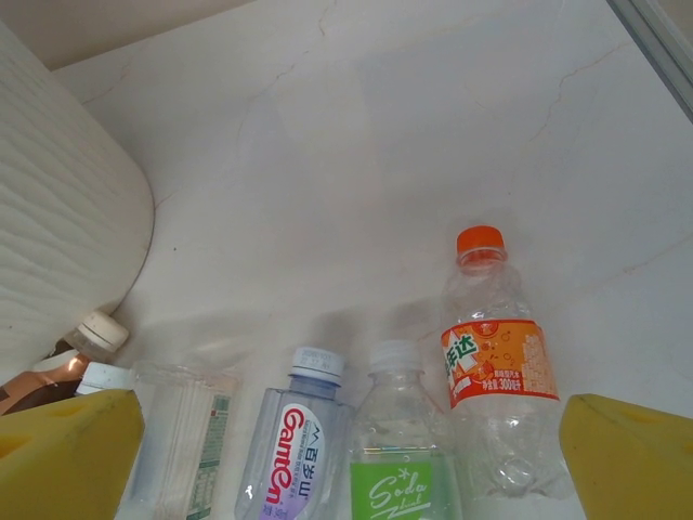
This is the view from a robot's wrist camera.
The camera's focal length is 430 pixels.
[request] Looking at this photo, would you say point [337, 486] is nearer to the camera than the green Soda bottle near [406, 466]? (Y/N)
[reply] N
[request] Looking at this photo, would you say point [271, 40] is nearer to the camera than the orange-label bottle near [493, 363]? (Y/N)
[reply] N
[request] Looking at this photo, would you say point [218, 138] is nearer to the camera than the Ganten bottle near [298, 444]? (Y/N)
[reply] N
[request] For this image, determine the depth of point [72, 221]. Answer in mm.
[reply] 278 mm
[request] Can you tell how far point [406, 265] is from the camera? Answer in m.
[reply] 0.309 m
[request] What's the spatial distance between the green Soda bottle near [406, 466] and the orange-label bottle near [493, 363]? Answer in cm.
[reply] 6.9 cm
